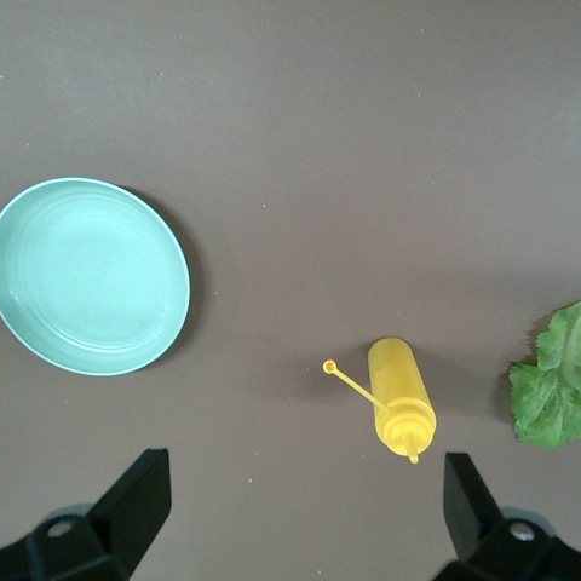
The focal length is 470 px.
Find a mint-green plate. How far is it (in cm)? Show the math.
Pixel: (87, 271)
Edge pixels: (12, 200), (163, 352)
Span in the image = √((163 - 12)² + (352 - 200)²) = 214 px
Real span ≈ 19.9 cm
Depth = focal length · real span / span in the image = 470 · 19.9 / 214 = 43.7 cm
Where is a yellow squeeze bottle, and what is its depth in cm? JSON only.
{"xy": [404, 416], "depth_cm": 35.2}
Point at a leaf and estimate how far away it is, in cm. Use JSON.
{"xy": [563, 398], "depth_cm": 49.9}
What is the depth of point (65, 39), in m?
0.423
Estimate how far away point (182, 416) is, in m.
0.521
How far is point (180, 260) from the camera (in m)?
0.454
